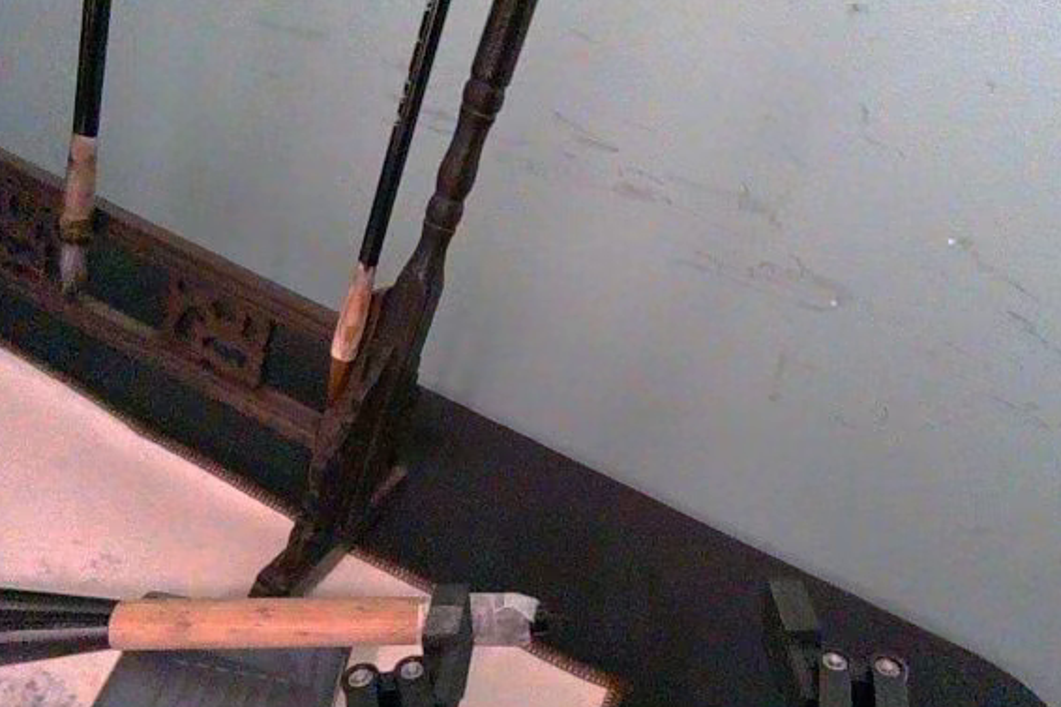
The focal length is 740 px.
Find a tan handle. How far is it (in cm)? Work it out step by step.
Position in the image: (383, 619)
Edge pixels: (267, 598), (268, 647)
Apparent size = sqrt((268 - 267)**2 + (647 - 598)**2) = 49 px
Real size ~ 1.3 cm
Distance from the camera = focal length * real size / apparent size = 740 * 1.3 / 49 = 19.6 cm
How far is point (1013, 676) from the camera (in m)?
0.434
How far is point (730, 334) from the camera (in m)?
0.412
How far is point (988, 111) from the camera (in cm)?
34.2
